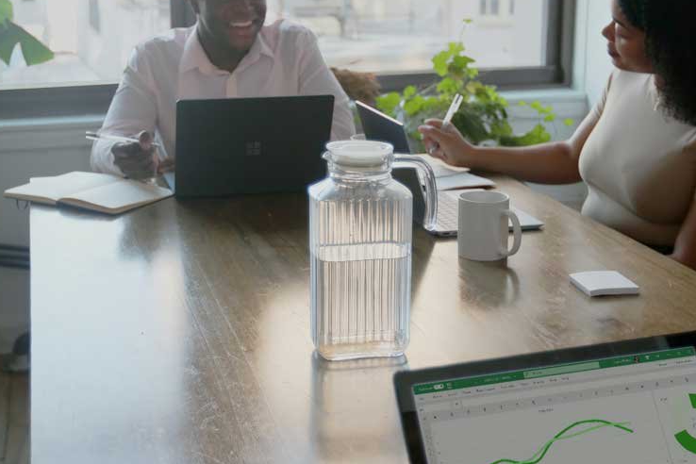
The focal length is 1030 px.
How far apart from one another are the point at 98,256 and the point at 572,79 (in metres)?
2.71

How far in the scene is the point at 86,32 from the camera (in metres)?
3.47

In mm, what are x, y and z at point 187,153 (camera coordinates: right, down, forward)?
(-338, -166, 2137)

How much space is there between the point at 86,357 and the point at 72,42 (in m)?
2.35

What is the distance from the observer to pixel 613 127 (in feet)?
7.43

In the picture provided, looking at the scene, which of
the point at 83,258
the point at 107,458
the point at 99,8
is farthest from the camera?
the point at 99,8

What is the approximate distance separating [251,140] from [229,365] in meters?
0.91

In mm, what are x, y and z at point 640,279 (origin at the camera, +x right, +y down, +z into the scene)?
(473, 75, 1683)

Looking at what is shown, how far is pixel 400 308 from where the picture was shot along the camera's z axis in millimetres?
1351

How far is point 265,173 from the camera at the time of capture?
221cm

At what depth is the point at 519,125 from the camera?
3844mm

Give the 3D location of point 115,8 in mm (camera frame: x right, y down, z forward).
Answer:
(-803, -773, 3477)

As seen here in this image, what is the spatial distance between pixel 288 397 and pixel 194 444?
0.15 m

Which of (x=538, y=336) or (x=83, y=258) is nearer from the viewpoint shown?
(x=538, y=336)

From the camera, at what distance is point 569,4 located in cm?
403

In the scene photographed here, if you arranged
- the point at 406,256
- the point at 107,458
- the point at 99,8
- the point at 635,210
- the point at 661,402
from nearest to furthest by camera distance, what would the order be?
the point at 661,402 → the point at 107,458 → the point at 406,256 → the point at 635,210 → the point at 99,8

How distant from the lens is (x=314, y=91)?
8.96 ft

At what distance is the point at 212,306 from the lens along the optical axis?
1552 millimetres

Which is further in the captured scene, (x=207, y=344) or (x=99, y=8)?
(x=99, y=8)

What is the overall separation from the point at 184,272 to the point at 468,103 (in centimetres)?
182

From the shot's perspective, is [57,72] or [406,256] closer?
[406,256]

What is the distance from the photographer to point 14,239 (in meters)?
3.34

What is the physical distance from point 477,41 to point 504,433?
3.25 m
